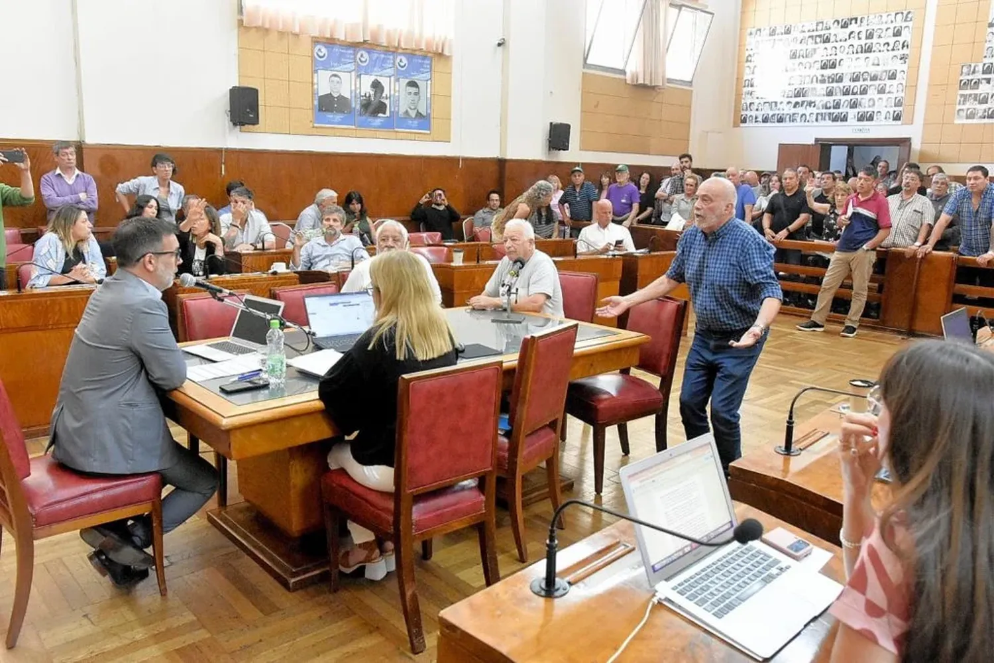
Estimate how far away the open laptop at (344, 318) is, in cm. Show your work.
Edge pixels: (306, 314), (375, 314)
Actual span across the view: about 29.9 cm
Apparent span = 375 - 306 = 69 px
Focal length: about 800 px
Distance = focal length * actual span / apparent span = 800 * 29.9 / 69 = 346.7 cm
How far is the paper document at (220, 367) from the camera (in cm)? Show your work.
Edge pixels: (186, 375), (261, 361)
Actual span across the view: about 27.9 cm
Apparent span = sqrt((261 - 186)^2 + (375 - 361)^2) = 76 px
Distance = focal length * actual span / apparent span = 800 * 27.9 / 76 = 293.7 cm
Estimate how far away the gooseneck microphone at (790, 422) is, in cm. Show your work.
Edge pixels: (776, 452), (853, 391)
Actual span across the view: about 27.9 cm
Apparent span = sqrt((853 - 776)^2 + (452 - 391)^2) = 98 px
Distance = focal length * actual span / apparent span = 800 * 27.9 / 98 = 227.8 cm
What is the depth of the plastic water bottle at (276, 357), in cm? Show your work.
Edge pixels: (275, 318), (275, 388)
Actual span across the view: about 24.8 cm
Apparent span = 388 - 318 = 70 px
Distance = focal length * actual span / apparent span = 800 * 24.8 / 70 = 283.4 cm
